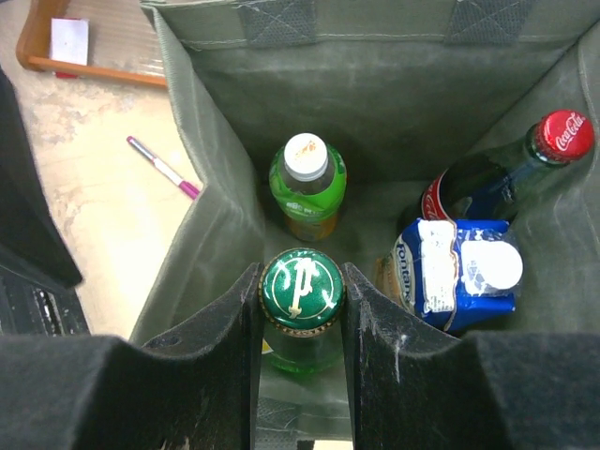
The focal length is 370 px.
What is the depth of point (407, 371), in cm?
5.4
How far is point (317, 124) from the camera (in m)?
0.301
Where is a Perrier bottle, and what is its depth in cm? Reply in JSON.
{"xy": [301, 288], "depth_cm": 11.1}
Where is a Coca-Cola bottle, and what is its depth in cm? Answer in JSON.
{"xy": [488, 183], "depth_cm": 26.9}
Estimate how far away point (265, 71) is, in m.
0.234
